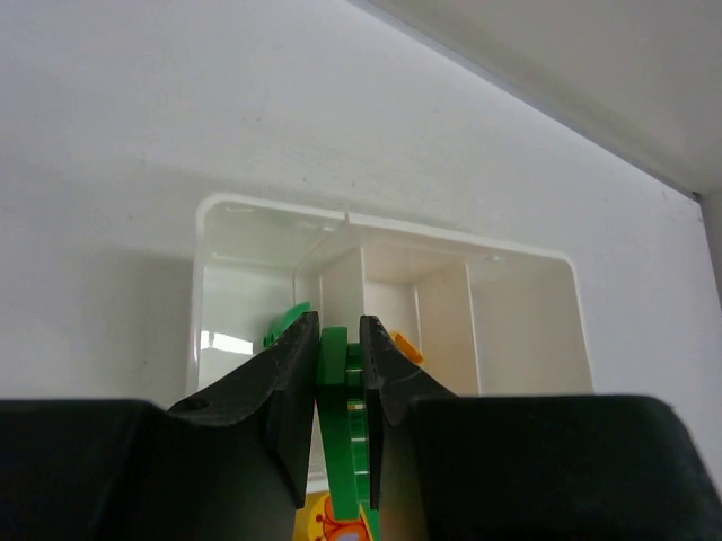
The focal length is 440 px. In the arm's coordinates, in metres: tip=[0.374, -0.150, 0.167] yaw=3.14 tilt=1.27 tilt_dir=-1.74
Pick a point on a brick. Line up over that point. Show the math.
Brick: pixel (335, 384)
Where the gripper would land: (341, 326)
Offset right in the image ≈ -0.008 m
Offset up in the image ≈ -0.021 m
Image right, in the arm's axes = (cos(yaw), sin(yaw)) = (cos(3.14), sin(3.14)) = (-1.000, 0.002)
Image up, in the arm's axes = (-sin(yaw), cos(yaw)) = (-0.002, -1.000)
Move = offset right × image right + offset up × image up = -0.008 × (-1.000, 0.002) + (-0.021) × (-0.002, -1.000) = (0.008, 0.021) m
Goal = tip + move = (0.374, -0.150) + (0.008, 0.021) = (0.382, -0.129) m
Length of the move = √(0.008² + 0.021²) = 0.022 m
Lined up before the move (within 0.02 m)? 0.022 ≥ 0.02, so no
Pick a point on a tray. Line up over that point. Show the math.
Tray: pixel (530, 327)
Where the gripper would land: (341, 326)
Offset right in the image ≈ 0.224 m
Offset up in the image ≈ 0.045 m
Image right, in the arm's axes = (cos(yaw), sin(yaw)) = (cos(3.14), sin(3.14)) = (-1.000, 0.002)
Image up, in the arm's axes = (-sin(yaw), cos(yaw)) = (-0.002, -1.000)
Move = offset right × image right + offset up × image up = 0.224 × (-1.000, 0.002) + 0.045 × (-0.002, -1.000) = (-0.224, -0.045) m
Goal = tip + move = (0.374, -0.150) + (-0.224, -0.045) = (0.150, -0.195) m
Length of the move = √((-0.224)² + (-0.045)²) = 0.228 m
Lined up before the move (within 0.02 m)? 0.228 ≥ 0.02, so no
